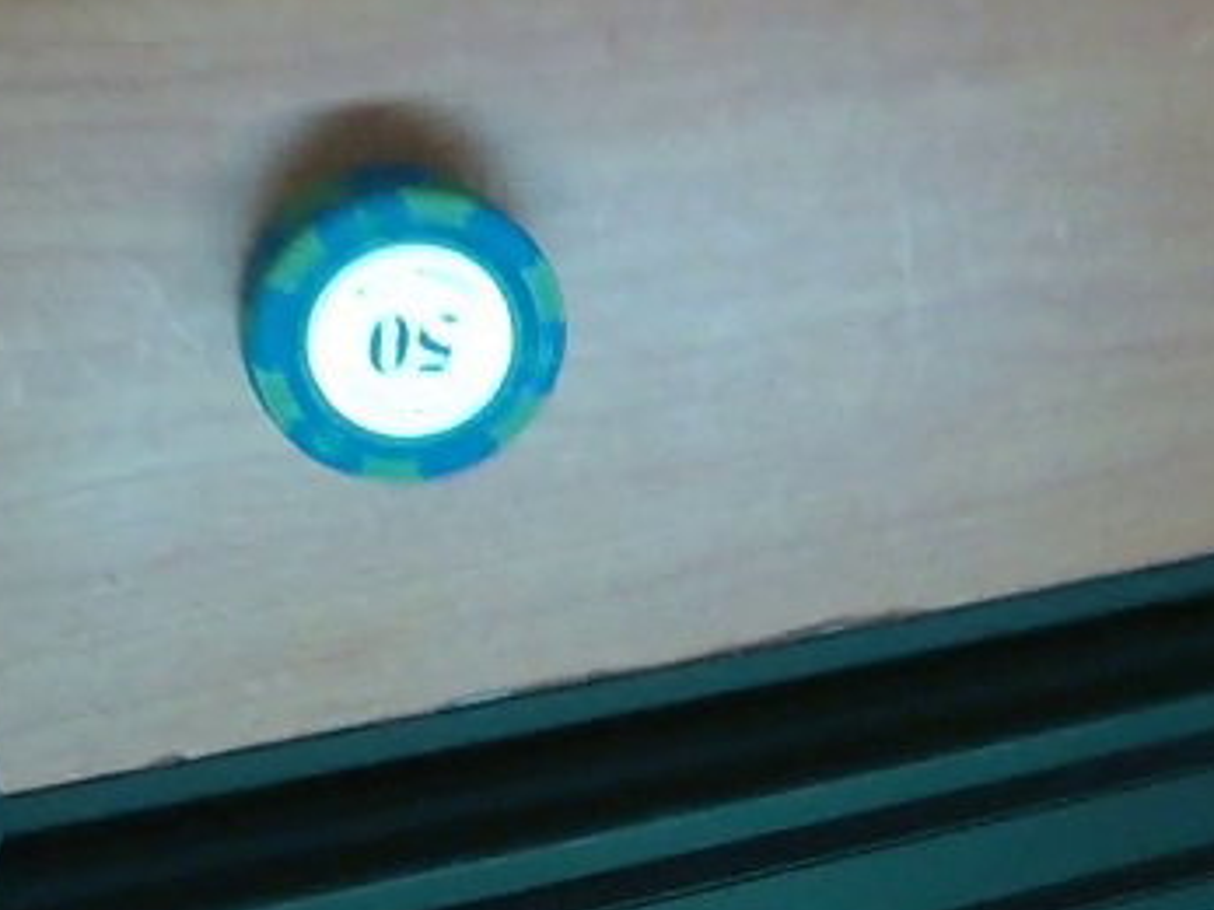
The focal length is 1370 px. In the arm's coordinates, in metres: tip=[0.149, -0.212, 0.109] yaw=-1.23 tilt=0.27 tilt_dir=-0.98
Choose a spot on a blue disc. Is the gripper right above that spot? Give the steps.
Blue disc: pixel (404, 309)
Going straight down, the gripper lands at: (440, 311)
Offset right in the image: about -0.004 m
Offset up in the image: about 0.000 m
Image right, in the arm's axes = (cos(yaw), sin(yaw)) = (cos(-1.23), sin(-1.23)) = (0.334, -0.942)
Image up, in the arm's axes = (-sin(yaw), cos(yaw)) = (0.942, 0.334)
Move = offset right * image right + offset up * image up = -0.004 * (0.334, -0.942) + 0.000 * (0.942, 0.334) = (-0.001, 0.004) m
New position = tip + move = (0.149, -0.212) + (-0.001, 0.004) = (0.148, -0.208) m
Distance to move = sqrt((-0.001)^2 + 0.004^2) = 0.004 m
Lined up (within 0.02 m)? 0.004 < 0.02, so yes
